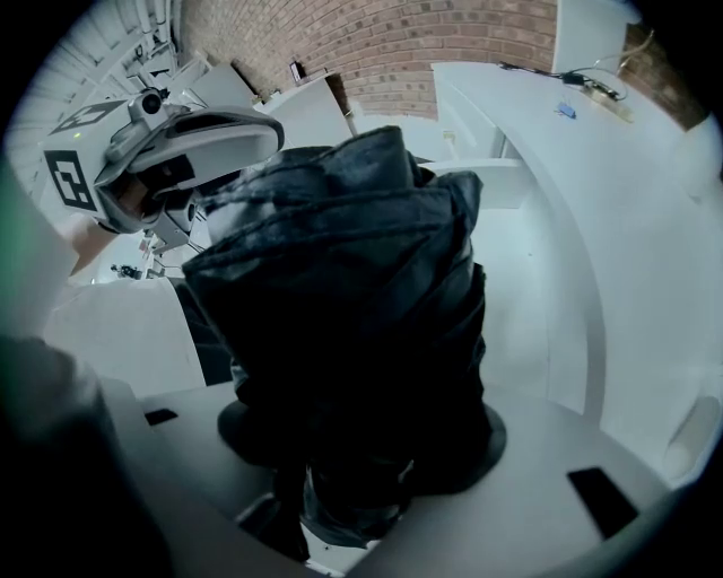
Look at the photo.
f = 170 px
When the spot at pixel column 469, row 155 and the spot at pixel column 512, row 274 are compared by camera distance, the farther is the spot at pixel column 469, row 155.
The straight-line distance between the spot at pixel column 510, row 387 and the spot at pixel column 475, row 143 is 13 inches.
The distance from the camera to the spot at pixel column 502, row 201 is 7 inches.
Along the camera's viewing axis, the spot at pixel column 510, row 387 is 6 inches out.
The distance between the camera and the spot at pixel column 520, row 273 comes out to 7 inches.
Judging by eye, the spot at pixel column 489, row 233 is 8 inches from the camera.
